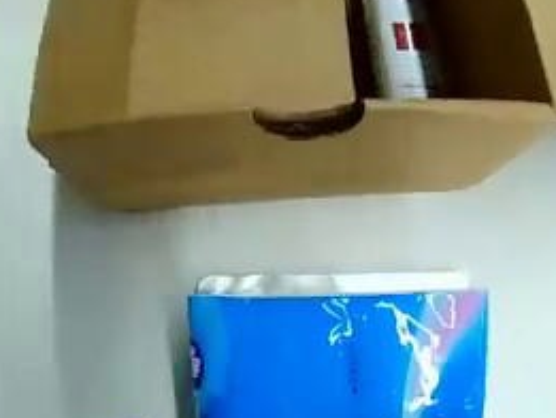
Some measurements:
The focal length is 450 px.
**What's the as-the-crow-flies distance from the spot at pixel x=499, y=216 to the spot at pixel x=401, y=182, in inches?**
about 1.9 inches

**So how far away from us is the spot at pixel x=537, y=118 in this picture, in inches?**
about 3.8 inches

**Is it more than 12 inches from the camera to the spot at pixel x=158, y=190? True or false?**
false

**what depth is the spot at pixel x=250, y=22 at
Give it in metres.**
about 0.174 metres

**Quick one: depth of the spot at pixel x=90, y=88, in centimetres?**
about 13.3 centimetres

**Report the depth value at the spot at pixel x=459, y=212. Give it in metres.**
about 0.161 metres

